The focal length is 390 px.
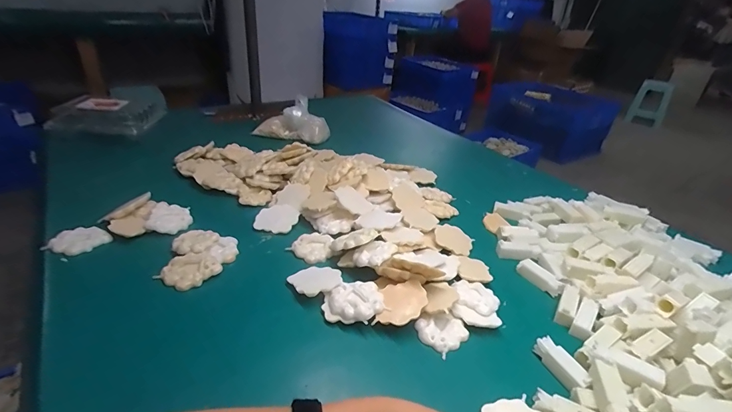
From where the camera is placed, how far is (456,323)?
447mm

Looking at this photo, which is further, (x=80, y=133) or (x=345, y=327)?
(x=80, y=133)

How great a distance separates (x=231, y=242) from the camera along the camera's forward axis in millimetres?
547

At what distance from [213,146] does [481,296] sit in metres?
0.59

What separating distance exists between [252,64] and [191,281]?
719mm

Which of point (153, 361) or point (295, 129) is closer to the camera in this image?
point (153, 361)

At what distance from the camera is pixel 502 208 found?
2.233 feet

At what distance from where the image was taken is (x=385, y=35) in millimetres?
2614

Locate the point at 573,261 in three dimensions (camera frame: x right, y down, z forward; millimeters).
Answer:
(280, 75, 523)

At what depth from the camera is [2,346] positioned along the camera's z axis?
1.24 meters

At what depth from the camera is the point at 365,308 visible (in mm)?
433

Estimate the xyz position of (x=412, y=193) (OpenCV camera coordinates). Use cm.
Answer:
(8.2, -2.2, 68.1)

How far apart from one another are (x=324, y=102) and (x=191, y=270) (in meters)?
0.86

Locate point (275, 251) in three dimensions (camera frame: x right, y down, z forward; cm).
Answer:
(-12.8, 6.4, 54.7)

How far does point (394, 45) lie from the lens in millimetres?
2665

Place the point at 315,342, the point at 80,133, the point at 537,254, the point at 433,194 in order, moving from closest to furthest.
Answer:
the point at 315,342 < the point at 537,254 < the point at 433,194 < the point at 80,133

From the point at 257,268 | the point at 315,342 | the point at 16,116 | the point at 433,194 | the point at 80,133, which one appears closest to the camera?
the point at 315,342

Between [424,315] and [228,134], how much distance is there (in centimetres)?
85.1

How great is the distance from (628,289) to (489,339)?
0.20 metres

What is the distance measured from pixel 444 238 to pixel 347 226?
14.8 cm

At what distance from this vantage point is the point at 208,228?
0.57 m

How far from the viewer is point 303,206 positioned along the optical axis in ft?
2.05
